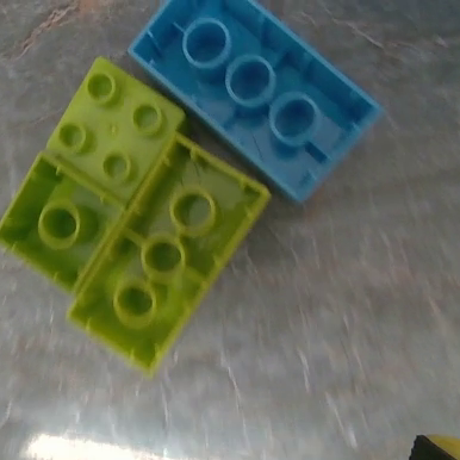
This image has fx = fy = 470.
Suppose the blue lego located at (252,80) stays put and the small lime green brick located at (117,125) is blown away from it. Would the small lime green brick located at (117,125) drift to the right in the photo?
no

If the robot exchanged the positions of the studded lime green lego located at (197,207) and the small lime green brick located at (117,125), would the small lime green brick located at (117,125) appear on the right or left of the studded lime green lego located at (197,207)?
right

